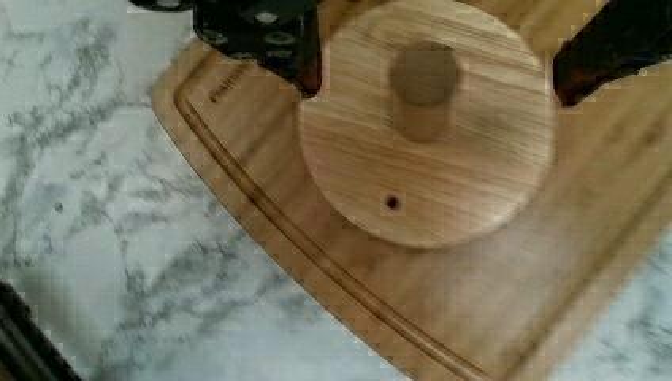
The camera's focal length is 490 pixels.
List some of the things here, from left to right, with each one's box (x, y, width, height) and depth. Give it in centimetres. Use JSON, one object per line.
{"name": "black plastic object", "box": [0, 283, 81, 98], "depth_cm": 24.5}
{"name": "wooden cutting board", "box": [154, 0, 518, 381], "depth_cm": 27.7}
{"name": "round wooden lid", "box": [298, 0, 258, 248], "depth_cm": 27.4}

